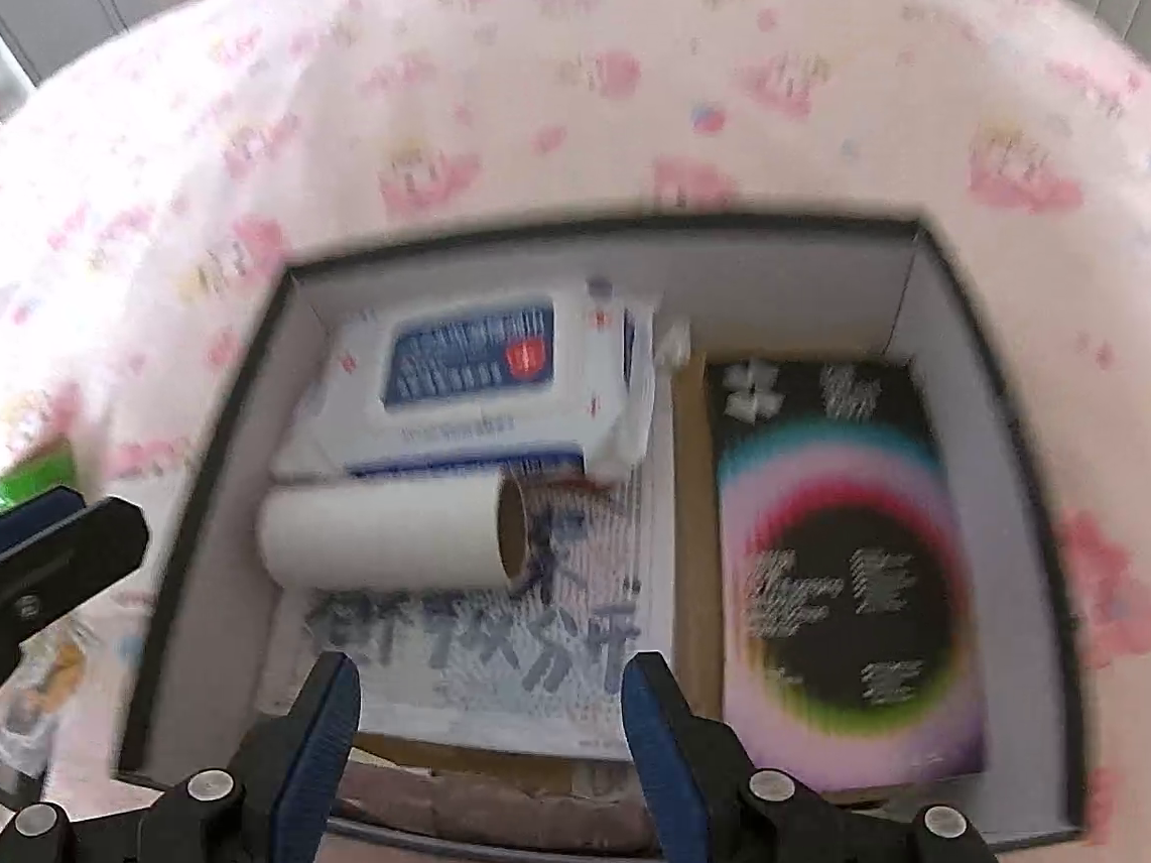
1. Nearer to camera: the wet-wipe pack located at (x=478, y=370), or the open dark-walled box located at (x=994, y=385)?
The open dark-walled box.
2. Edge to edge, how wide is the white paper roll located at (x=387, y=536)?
Approx. 4.6 cm.
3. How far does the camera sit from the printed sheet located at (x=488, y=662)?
Approx. 23.3 cm.
